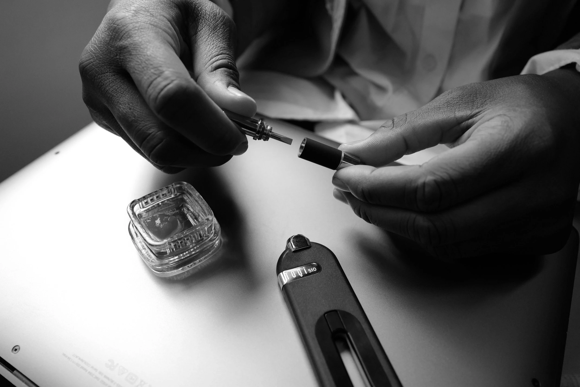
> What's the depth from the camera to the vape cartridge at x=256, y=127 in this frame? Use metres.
0.194 m.
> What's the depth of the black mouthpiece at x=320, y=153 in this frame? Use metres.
0.194 m.
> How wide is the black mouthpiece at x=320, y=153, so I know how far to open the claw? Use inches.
0.3 in.
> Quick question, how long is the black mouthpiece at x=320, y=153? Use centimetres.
1.8 cm.
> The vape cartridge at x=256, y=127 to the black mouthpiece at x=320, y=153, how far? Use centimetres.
2.9 cm.
